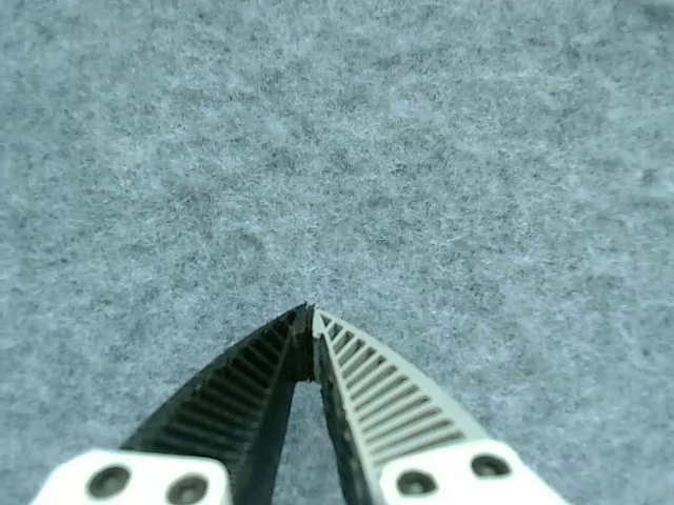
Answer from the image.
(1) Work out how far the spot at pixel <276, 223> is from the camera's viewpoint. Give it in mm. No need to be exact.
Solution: 137
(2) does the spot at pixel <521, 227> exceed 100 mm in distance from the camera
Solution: Yes
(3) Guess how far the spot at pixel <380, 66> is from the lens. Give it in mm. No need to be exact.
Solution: 141
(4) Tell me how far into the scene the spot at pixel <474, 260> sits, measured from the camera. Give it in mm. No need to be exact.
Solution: 136
